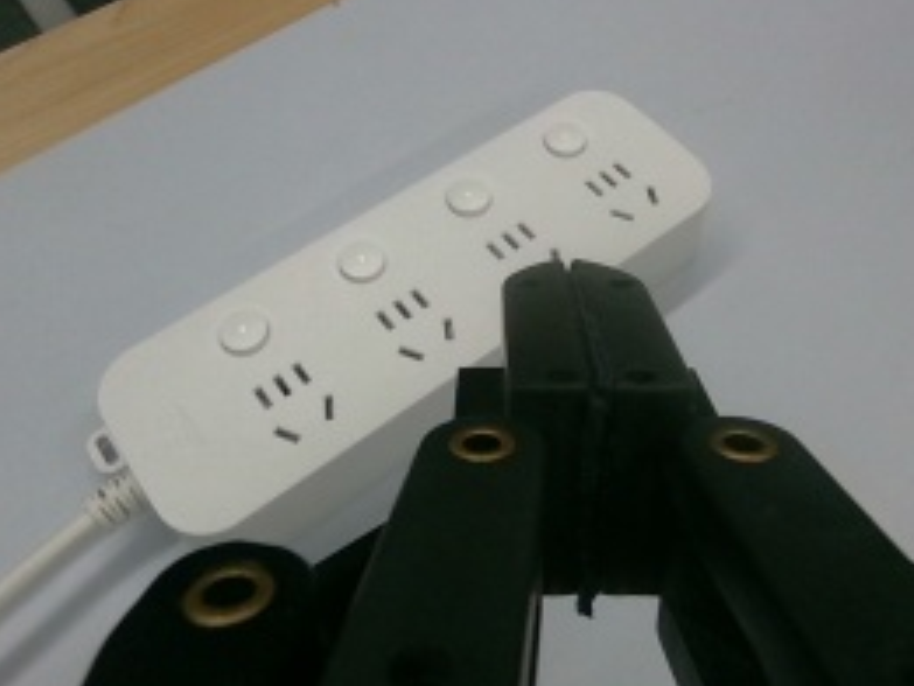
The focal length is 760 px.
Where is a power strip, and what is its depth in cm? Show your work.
Pixel: (281, 397)
Edges: (140, 485), (694, 162)
Size in the image = sqrt((694 - 140)**2 + (485 - 162)**2) = 641 px
Real size ~ 20.0 cm
Depth = focal length * real size / size in the image = 760 * 20.0 / 641 = 23.7 cm
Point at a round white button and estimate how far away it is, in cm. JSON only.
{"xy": [246, 327], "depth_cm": 22.6}
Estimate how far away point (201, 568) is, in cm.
6.3
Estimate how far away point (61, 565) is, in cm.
22.6
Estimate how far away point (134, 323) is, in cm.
26.7
